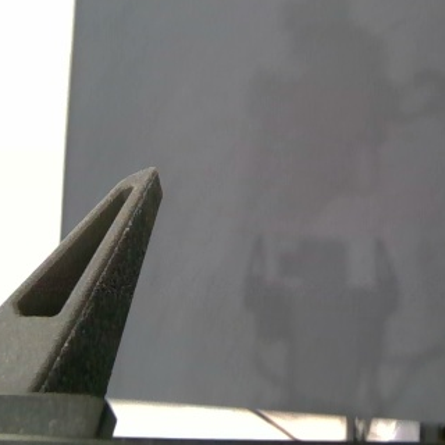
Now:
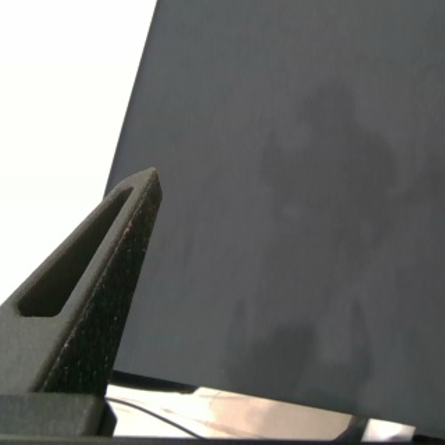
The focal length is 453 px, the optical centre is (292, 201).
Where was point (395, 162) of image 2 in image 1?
[364, 149]
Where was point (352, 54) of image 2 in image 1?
[301, 30]
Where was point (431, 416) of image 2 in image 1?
[429, 412]
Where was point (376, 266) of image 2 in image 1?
[355, 267]
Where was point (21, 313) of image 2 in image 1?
on the gripper
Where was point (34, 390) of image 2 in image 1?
on the gripper
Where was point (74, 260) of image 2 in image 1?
on the gripper
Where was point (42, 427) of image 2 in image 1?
on the gripper
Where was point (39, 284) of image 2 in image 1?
on the gripper
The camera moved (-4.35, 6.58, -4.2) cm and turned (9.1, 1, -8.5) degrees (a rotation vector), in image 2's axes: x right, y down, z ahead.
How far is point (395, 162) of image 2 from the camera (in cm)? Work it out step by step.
Match in image 1: (364, 149)
Lens distortion: small
Without the rotation = (364, 149) rotated by (-9.1, -1, 8.5) degrees = (357, 232)
Parallax in y = 232 - 162 = 70 px
Pixels from centre = 232 - 201 = 31 px
Depth = (focal length × move down - pixels from centre × move ahead) / parallax = (453 × 6.58 - 31 × (-4.2)) / 70 = (2980.74 - (-130.2)) / 70 = 3110.94 / 70 = 44.4 cm
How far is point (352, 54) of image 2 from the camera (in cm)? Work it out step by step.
Match in image 1: (301, 30)
Lens distortion: small
Without the rotation = (301, 30) rotated by (-9.1, -1, 8.5) degrees = (312, 110)
Parallax in y = 110 - 54 = 56 px
Pixels from centre = 110 - 201 = -91 px
Depth = (focal length × move down - pixels from centre × move ahead) / parallax = (453 × 6.58 - (-91) × (-4.2)) / 56 = (2980.74 - 382.2) / 56 = 2598.54 / 56 = 46.4 cm
